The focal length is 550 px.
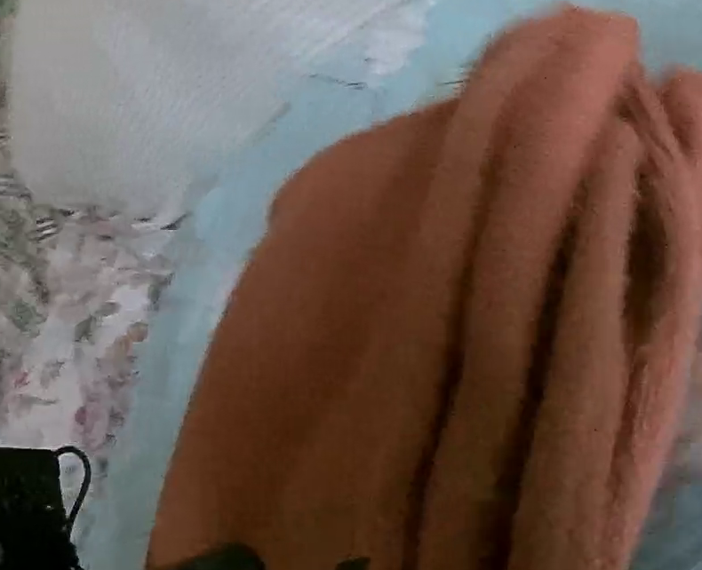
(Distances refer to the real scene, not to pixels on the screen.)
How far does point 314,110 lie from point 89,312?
1.570 feet

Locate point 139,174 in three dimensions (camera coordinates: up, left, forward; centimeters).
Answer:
(14.7, 27.3, 65.6)

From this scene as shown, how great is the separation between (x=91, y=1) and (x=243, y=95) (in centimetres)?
18.3

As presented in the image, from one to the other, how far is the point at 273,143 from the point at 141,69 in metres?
0.161

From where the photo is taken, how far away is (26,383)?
709 millimetres

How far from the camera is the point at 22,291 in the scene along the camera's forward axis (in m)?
0.786

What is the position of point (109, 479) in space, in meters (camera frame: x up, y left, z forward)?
(-0.257, 0.359, 0.696)

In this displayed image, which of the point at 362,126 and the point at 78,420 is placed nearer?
the point at 362,126

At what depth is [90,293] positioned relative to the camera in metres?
0.739

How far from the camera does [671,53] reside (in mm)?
169

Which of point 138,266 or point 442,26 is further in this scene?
point 138,266

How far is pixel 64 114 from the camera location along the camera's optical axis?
0.570m

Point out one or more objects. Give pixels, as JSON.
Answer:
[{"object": "garment", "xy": [478, 323]}]

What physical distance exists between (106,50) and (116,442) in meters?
0.510

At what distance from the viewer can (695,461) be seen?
0.105 m

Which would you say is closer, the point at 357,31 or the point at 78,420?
the point at 357,31

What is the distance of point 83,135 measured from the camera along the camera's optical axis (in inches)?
23.68

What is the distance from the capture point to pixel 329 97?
421 mm
